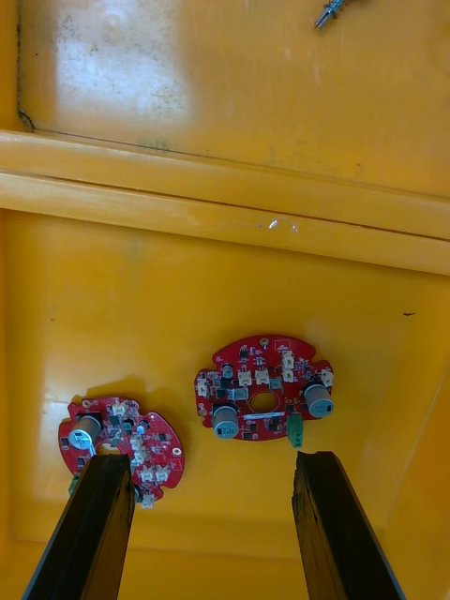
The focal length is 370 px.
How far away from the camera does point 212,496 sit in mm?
286

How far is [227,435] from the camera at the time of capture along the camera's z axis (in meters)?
0.241

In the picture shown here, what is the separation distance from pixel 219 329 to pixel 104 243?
0.091 metres

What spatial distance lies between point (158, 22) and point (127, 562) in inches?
14.79

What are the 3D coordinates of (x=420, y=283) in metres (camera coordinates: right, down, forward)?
(0.133, -0.005, 0.238)

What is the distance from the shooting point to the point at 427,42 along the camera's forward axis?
19.6cm

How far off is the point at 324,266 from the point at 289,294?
28 millimetres

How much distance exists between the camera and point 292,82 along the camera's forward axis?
20.0cm

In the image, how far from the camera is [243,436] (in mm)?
263

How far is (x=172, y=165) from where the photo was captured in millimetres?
150

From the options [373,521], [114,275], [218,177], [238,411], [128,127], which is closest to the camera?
[218,177]

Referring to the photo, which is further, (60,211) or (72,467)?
(72,467)

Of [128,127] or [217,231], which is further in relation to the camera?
[128,127]

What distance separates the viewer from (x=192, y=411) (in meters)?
0.261

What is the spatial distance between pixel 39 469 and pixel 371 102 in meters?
0.333

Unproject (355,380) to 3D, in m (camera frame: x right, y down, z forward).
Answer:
(0.098, 0.063, 0.258)

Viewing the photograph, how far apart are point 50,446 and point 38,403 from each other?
37mm

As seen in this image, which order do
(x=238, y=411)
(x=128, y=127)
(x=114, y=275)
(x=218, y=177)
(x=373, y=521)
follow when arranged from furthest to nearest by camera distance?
(x=373, y=521) > (x=238, y=411) > (x=114, y=275) > (x=128, y=127) > (x=218, y=177)

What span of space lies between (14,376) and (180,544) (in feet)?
0.630

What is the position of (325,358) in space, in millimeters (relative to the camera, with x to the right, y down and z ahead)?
(75, 46, 252)

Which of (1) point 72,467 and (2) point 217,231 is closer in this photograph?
(2) point 217,231

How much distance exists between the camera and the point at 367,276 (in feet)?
0.771

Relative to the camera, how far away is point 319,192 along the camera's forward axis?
0.156m
